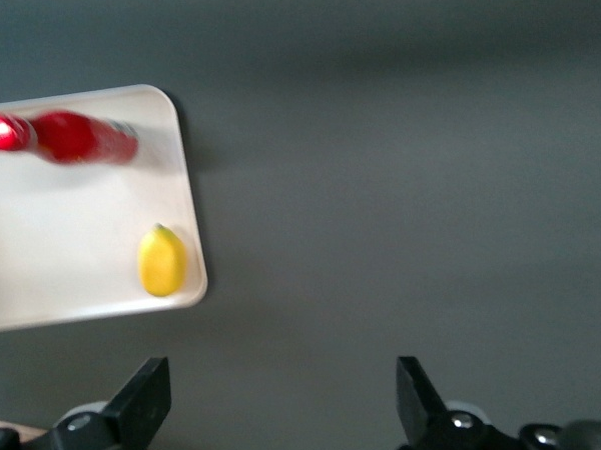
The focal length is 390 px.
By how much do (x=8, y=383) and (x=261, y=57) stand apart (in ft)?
1.73

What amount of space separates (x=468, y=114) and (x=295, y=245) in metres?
0.26

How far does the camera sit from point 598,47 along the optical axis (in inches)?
17.49

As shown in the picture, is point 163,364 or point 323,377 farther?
point 323,377

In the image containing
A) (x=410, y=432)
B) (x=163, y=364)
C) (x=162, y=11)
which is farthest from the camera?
(x=162, y=11)

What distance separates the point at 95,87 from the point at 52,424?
1.449 feet

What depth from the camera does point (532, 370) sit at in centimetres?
50.5

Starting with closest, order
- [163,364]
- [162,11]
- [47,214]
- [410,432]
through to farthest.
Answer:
[410,432]
[163,364]
[162,11]
[47,214]

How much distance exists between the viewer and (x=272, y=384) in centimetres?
50.5

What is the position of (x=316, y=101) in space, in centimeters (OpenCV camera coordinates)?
(1.8, -14.5, 45.3)

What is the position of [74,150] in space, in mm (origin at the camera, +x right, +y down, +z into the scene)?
(-201, -66, 343)

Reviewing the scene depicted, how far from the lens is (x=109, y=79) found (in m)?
0.45

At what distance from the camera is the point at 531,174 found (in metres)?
0.47

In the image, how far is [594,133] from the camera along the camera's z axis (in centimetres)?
45.8

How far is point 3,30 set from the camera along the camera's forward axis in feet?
1.43

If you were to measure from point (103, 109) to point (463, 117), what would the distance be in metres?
0.42

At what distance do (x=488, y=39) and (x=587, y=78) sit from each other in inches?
5.00

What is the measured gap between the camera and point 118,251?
1.563ft

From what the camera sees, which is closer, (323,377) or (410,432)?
(410,432)

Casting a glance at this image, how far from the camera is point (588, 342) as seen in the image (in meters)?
0.50

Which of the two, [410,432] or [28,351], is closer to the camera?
[410,432]

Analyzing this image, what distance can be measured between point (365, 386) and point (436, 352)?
10.4 centimetres

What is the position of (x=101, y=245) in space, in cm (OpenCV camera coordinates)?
(-24.5, 2.5, 47.5)
